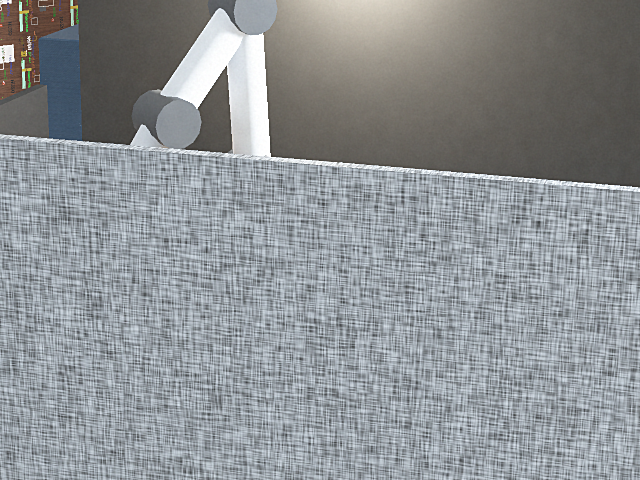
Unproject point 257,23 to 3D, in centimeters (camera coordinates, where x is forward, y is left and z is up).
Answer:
(228.0, 9.4, 32.6)

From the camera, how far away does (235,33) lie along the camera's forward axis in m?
2.275

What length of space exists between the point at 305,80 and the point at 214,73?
66.7 centimetres

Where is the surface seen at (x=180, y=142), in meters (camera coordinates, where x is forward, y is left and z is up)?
(2.247, 0.207, 0.145)

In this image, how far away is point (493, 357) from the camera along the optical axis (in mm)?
1862

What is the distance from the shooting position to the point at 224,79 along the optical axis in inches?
116.78

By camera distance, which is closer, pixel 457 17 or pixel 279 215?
pixel 279 215

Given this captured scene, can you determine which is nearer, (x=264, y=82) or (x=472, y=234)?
(x=472, y=234)

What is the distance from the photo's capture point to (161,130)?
7.299ft

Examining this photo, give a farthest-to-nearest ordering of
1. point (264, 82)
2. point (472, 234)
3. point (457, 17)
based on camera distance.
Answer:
1. point (457, 17)
2. point (264, 82)
3. point (472, 234)

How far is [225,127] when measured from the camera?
2994 millimetres

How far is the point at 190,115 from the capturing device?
2.244 m

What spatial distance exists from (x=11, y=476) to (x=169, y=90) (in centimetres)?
60.6

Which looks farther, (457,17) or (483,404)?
(457,17)

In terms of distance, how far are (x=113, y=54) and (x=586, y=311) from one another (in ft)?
4.848

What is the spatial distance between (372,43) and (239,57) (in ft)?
2.005

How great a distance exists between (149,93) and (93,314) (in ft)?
1.402

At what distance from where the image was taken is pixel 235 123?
7.700ft

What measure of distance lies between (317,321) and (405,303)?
118 millimetres

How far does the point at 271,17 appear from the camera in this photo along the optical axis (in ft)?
7.515

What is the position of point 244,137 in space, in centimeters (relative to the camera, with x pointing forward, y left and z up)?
(234.6, 11.7, 15.9)

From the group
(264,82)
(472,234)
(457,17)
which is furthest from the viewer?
(457,17)

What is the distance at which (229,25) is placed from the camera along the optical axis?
227.1cm
